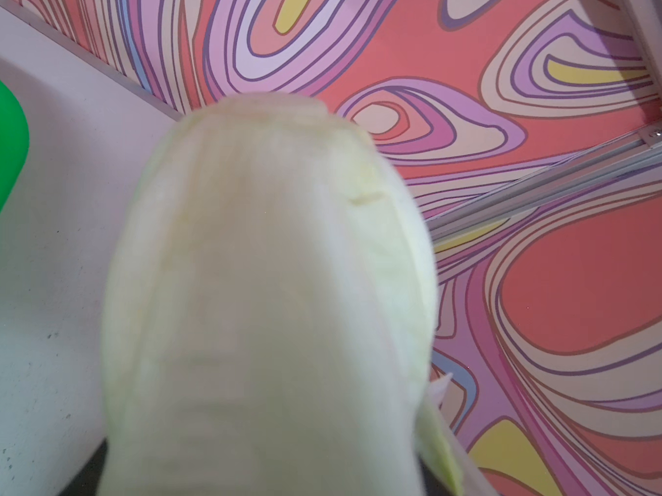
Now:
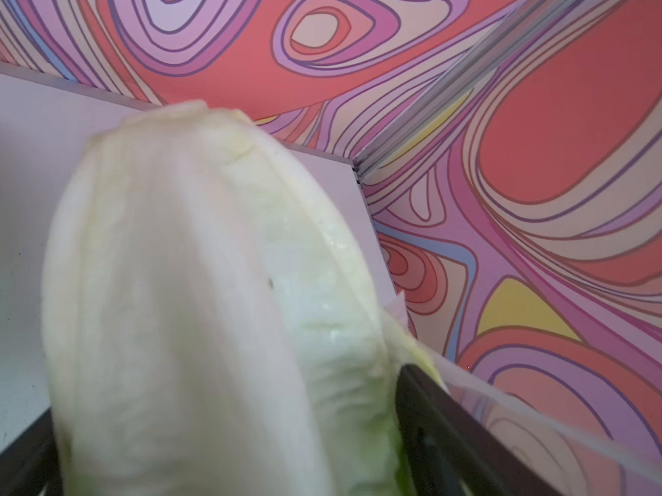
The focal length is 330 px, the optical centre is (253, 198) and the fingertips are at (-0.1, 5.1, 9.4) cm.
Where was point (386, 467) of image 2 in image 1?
out of view
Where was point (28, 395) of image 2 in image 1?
[23, 371]
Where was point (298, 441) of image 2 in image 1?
out of view
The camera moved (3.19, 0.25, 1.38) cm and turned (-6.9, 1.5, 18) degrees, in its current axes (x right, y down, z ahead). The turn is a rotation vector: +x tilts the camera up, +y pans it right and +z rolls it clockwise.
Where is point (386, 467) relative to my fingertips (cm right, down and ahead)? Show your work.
In image 1: out of view, so can't triangulate
Depth ≈ 8.0 cm
Right of the camera ≈ 3.2 cm
Down from the camera ≈ 6.1 cm
Offset = (right, down, depth) - fingertips = (3.2, 6.1, 8.0) - (-0.1, 5.1, 9.4) = (3.3, 1.0, -1.4) cm
Between the fingers? maybe
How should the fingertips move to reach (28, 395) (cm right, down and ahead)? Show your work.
In image 1: (23, 371)
Lens distortion: small, but non-square pixels can throw off triangulation
Depth ≈ 26.5 cm
Right of the camera ≈ -18.1 cm
Down from the camera ≈ 14.9 cm
Offset = (right, down, depth) - fingertips = (-18.1, 14.9, 26.5) - (-0.1, 5.1, 9.4) = (-18.0, 9.8, 17.1) cm
Between the fingers? no
